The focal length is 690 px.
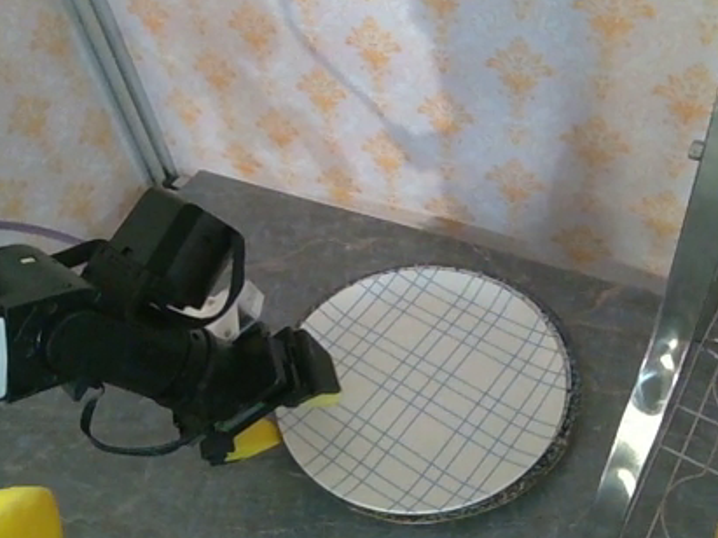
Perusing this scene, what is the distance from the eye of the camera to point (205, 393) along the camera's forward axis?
1.499 ft

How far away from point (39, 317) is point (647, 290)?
547mm

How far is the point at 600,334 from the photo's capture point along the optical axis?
64.1cm

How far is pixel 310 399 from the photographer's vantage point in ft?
1.623

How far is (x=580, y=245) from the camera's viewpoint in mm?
677

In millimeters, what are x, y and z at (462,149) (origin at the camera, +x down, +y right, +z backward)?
(-118, 102, -670)

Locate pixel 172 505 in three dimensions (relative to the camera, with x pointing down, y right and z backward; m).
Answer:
(0.201, -0.158, -0.587)

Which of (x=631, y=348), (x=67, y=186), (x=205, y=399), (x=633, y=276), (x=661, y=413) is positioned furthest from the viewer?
(x=67, y=186)

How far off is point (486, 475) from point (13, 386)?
0.341 m

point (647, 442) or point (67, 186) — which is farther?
point (67, 186)

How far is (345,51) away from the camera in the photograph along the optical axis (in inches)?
25.99

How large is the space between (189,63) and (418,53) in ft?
0.985

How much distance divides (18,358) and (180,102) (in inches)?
21.37

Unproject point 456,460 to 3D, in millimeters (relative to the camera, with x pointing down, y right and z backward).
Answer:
(153, 79, -545)

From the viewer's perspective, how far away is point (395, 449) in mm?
561

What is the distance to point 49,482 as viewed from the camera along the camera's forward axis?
620 millimetres

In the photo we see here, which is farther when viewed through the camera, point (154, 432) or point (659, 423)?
point (154, 432)

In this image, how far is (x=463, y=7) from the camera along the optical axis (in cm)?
56.4

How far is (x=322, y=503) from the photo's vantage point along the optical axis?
1.859ft

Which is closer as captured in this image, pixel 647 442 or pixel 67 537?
pixel 647 442

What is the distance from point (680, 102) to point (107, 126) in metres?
0.658

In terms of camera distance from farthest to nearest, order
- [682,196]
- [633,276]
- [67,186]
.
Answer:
[67,186], [633,276], [682,196]

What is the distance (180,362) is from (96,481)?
247 millimetres
